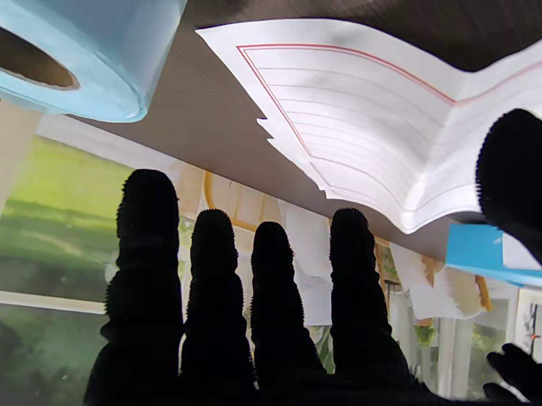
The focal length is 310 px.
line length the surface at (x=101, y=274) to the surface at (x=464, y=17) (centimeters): 42.3
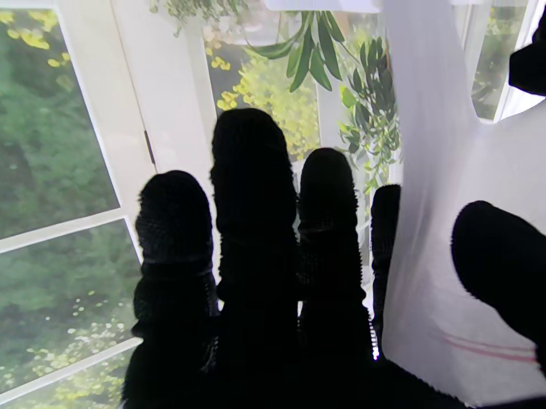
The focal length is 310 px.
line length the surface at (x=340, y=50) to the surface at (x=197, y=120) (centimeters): 28.6
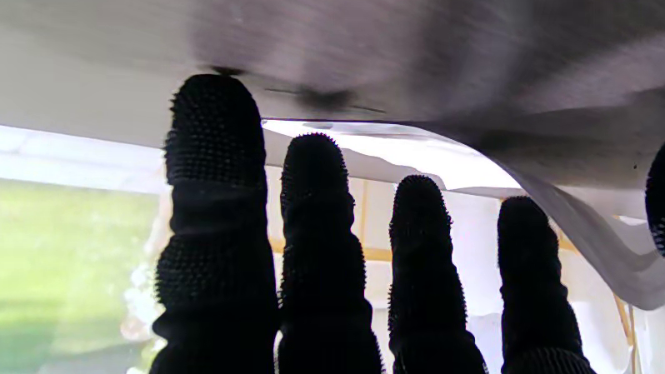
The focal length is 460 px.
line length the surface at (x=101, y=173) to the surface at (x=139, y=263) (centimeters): 7.2
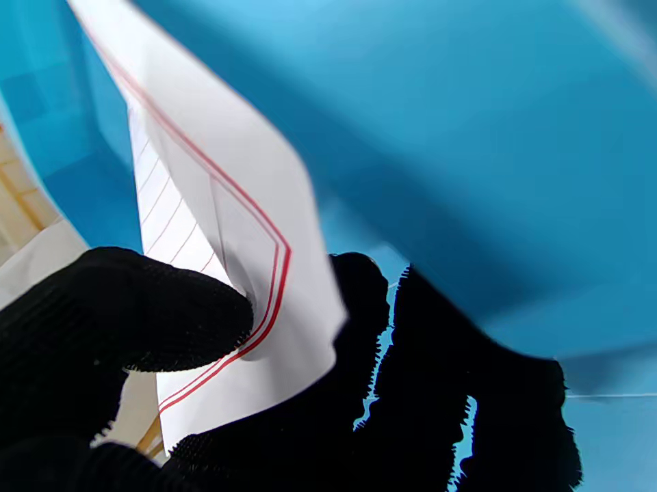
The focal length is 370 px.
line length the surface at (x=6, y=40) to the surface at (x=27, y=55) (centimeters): 1.7
